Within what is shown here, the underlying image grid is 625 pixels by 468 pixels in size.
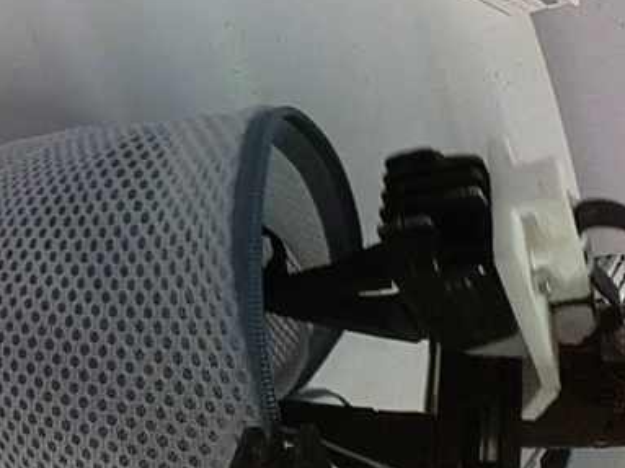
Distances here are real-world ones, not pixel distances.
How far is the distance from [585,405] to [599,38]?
61.1cm

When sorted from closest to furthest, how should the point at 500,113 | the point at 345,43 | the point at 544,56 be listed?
the point at 345,43 < the point at 500,113 < the point at 544,56

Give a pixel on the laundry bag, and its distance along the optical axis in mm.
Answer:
(56,320), 116 mm

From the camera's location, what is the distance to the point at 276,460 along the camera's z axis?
0.278ft

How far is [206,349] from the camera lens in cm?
10.5

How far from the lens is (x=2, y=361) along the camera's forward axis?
0.116 metres

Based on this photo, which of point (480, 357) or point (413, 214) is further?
point (480, 357)

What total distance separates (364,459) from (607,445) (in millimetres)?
94

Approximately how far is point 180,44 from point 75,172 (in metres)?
0.183

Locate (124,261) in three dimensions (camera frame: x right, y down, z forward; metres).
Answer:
(-0.039, 0.006, 0.114)

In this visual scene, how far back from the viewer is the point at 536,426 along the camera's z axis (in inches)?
7.04

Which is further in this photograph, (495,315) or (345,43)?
(345,43)

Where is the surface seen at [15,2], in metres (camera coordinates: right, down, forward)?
(-0.142, -0.108, 0.223)

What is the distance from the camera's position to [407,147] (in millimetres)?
419

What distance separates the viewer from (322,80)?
363mm

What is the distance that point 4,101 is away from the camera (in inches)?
8.68

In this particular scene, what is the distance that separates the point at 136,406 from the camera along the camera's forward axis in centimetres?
10.7

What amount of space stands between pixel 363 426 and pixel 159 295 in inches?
3.71
